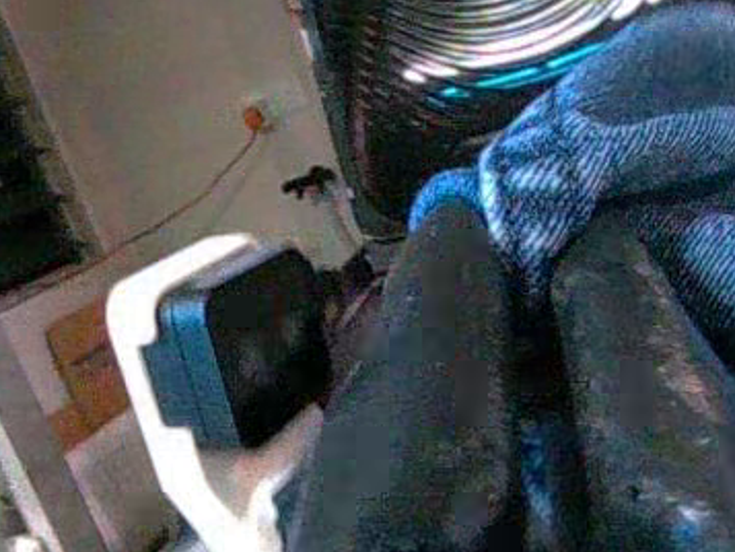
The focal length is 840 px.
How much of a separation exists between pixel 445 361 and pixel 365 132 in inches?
29.26

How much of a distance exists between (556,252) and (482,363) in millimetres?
22

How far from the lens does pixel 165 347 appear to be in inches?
6.82

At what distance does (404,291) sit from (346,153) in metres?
0.751

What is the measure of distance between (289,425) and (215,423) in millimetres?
18

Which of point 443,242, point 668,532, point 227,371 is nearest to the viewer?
point 668,532

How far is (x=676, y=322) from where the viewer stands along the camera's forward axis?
0.069 metres

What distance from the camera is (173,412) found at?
0.176 metres

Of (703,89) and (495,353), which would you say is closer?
(495,353)

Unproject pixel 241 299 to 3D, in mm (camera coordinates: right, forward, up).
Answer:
(-26, 179, -5)

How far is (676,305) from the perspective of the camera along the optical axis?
0.072m

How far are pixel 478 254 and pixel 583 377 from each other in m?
0.017

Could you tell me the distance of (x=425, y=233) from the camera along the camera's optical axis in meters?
0.082

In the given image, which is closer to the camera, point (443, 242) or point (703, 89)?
point (443, 242)

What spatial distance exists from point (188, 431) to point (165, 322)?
23mm

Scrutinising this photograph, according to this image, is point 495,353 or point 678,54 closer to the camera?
point 495,353

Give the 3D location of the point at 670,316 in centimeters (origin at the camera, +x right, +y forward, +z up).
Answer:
(2.6, 7.0, -0.3)

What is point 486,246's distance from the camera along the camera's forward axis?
0.263 ft

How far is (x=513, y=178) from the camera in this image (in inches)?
3.37

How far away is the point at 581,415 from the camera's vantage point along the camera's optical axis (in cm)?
6.4

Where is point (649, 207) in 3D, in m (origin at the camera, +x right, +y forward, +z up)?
(0.032, 0.091, 0.008)

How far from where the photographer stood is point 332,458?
6.3 cm

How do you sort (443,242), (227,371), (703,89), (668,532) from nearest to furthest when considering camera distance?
(668,532)
(443,242)
(703,89)
(227,371)
